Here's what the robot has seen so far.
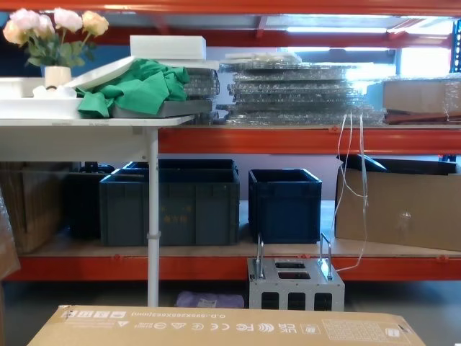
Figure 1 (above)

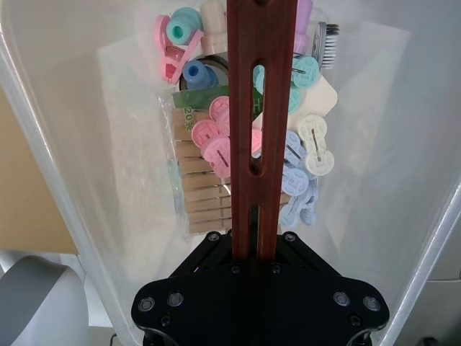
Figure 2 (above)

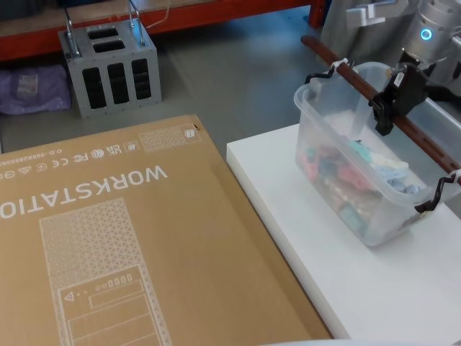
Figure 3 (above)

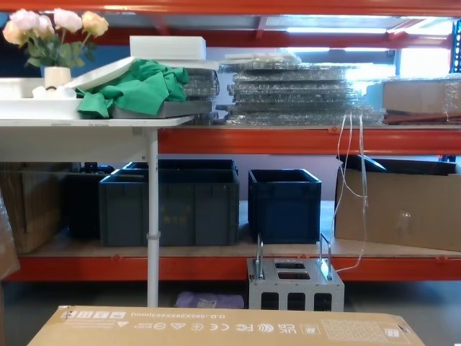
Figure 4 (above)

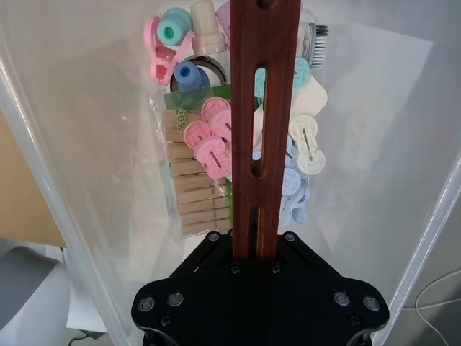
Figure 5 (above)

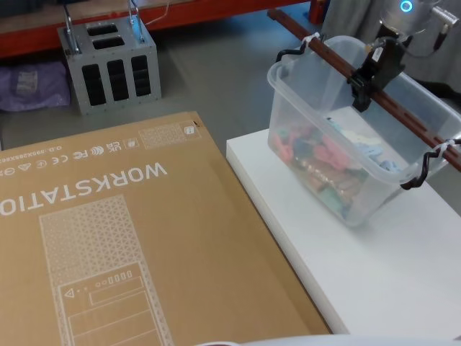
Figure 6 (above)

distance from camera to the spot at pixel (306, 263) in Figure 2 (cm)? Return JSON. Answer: {"answer_cm": 13.3}
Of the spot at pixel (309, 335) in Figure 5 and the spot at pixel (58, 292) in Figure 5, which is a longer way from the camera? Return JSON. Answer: {"answer": "spot at pixel (58, 292) in Figure 5"}
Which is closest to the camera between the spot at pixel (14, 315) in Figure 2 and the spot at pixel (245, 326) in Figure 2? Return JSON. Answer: {"answer": "spot at pixel (245, 326) in Figure 2"}
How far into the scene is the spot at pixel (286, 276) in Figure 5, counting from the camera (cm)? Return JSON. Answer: {"answer_cm": 11.8}
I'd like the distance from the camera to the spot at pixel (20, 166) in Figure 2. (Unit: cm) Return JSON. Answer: {"answer_cm": 37.5}
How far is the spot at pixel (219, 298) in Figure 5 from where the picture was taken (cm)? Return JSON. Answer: {"answer_cm": 10.9}
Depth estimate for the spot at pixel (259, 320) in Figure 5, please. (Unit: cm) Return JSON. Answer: {"answer_cm": 10.0}
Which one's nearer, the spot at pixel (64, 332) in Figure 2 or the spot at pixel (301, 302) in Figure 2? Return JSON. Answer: {"answer": "spot at pixel (301, 302) in Figure 2"}
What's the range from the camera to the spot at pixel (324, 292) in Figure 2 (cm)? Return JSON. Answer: {"answer_cm": 11.0}
